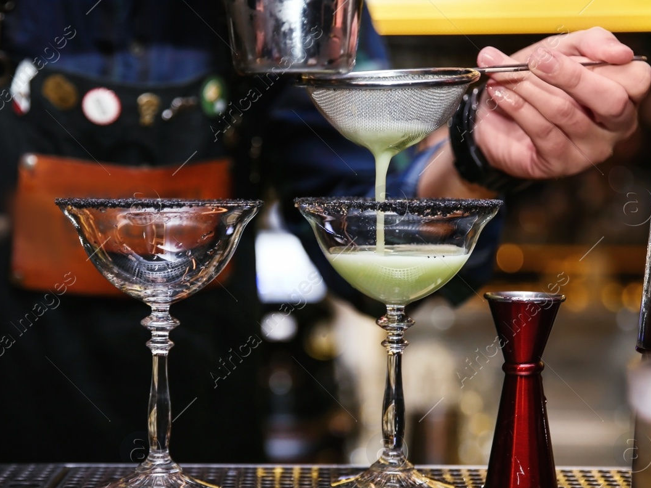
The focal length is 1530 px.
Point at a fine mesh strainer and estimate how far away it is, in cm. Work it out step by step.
Pixel: (390, 103)
Edge pixels: (319, 109), (479, 78)
Size in the image = √((479 − 319)² + (109 − 78)²) = 163 px
True size ≈ 9.6 cm
Depth = focal length × true size ÷ size in the image = 1530 × 9.6 ÷ 163 = 90.1 cm
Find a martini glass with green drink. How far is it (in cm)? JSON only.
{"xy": [396, 281], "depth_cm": 84.7}
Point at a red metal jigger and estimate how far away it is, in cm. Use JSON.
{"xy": [523, 398], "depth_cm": 82.9}
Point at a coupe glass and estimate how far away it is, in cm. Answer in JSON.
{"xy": [159, 278], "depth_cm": 83.6}
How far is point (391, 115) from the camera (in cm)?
90.3
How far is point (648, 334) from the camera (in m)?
0.81
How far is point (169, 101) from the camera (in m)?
1.15
